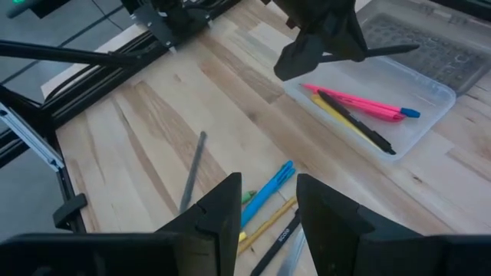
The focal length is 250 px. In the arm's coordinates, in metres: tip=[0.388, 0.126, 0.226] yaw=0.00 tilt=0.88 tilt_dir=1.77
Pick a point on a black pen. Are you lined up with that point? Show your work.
Black pen: pixel (294, 223)
Spot straight below the gripper: (297, 242)
Gap right in the picture ≈ -0.002 m
Gap up in the picture ≈ 0.023 m
Picture right, in the arm's axes = (cos(yaw), sin(yaw)) = (cos(0.00), sin(0.00)) = (1.000, 0.000)
Picture up, in the arm's axes = (-sin(yaw), cos(yaw)) = (0.000, 1.000)
Move = gap right × picture right + gap up × picture up = -0.002 × (1.000, 0.000) + 0.023 × (0.000, 1.000) = (-0.002, 0.023) m
Goal = tip + move = (0.388, 0.126) + (-0.002, 0.023) = (0.386, 0.149) m
Length of the move = √((-0.002)² + 0.023²) = 0.023 m
Lined up (within 0.02 m)? 0.023 ≥ 0.02, so no
